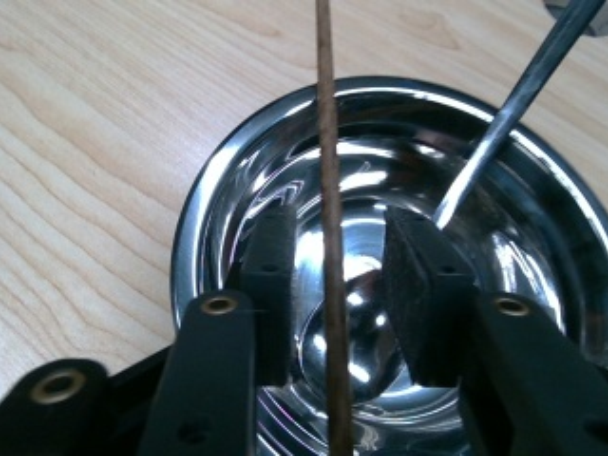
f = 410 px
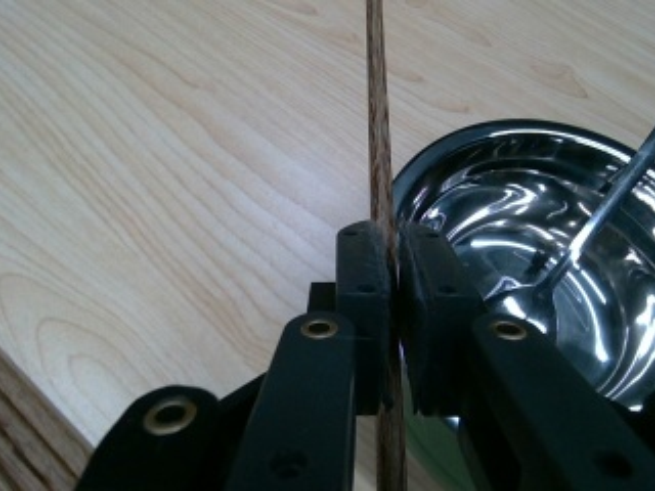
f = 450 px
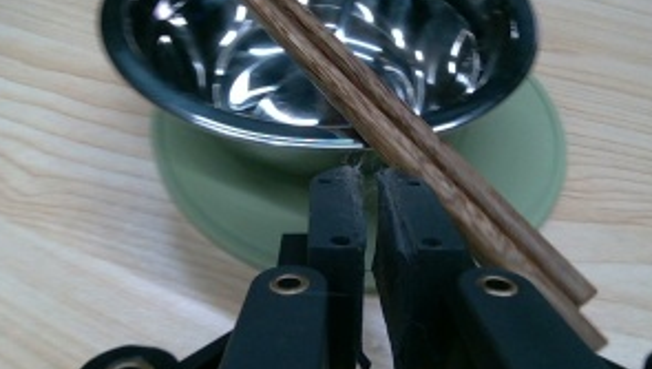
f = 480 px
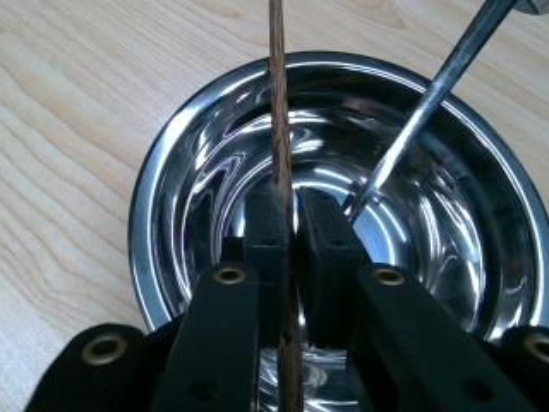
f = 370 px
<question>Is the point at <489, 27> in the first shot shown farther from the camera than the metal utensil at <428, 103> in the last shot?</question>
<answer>yes</answer>
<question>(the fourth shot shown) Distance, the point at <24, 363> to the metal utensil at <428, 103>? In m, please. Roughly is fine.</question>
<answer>0.18</answer>
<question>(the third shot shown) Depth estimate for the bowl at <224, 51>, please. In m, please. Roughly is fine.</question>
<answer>0.18</answer>
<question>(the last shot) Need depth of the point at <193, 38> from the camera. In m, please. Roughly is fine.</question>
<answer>0.21</answer>
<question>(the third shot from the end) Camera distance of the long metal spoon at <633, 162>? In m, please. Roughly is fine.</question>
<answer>0.17</answer>
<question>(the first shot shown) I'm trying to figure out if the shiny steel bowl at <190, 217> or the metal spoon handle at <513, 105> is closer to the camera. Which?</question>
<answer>shiny steel bowl</answer>
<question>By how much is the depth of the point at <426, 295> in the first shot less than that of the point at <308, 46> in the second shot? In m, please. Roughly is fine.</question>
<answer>0.19</answer>
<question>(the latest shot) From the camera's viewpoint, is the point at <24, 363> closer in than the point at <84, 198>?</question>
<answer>yes</answer>
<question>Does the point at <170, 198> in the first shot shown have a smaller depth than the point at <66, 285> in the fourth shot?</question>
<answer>no</answer>
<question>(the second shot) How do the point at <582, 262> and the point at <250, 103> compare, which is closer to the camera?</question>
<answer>point at <582, 262></answer>
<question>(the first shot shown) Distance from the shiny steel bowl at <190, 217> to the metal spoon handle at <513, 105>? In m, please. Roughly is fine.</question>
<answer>0.11</answer>
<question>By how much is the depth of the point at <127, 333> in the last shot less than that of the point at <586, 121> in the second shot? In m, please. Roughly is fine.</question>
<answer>0.19</answer>
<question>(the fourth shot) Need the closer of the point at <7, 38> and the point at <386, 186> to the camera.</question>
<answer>point at <386, 186></answer>
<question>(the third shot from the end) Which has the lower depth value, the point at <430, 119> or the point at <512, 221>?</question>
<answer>point at <512, 221></answer>
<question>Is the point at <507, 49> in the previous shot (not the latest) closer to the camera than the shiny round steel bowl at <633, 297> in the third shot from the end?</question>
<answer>yes</answer>
